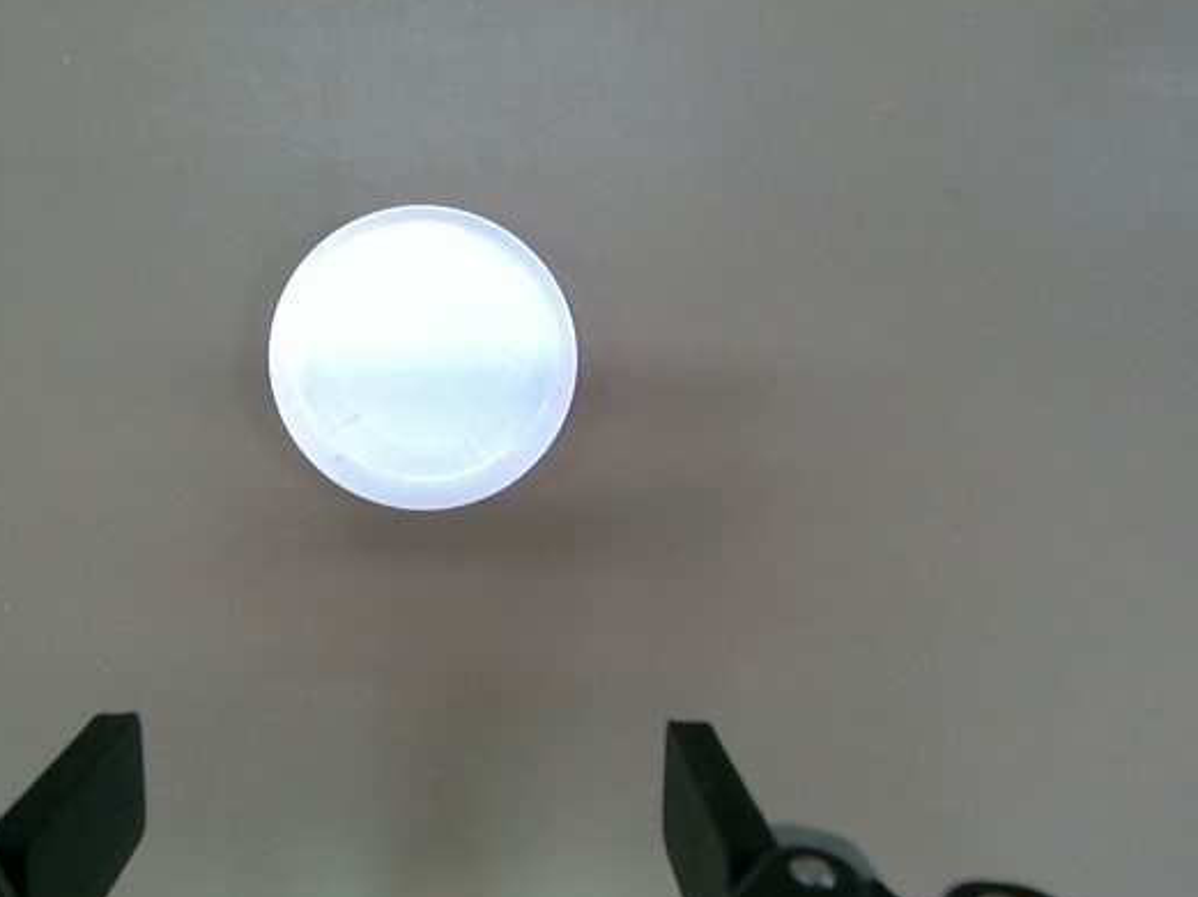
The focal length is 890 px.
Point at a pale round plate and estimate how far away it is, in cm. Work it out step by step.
Position in the image: (421, 357)
Endpoints: (267, 357), (578, 357)
Size in pixels = 578 - 267 = 311 px
Physical size: about 18.7 cm
Distance from the camera = focal length * physical size / size in pixels = 890 * 18.7 / 311 = 53.5 cm
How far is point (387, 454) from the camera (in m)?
0.56
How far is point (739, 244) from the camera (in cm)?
53.7
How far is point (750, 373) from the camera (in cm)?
55.4
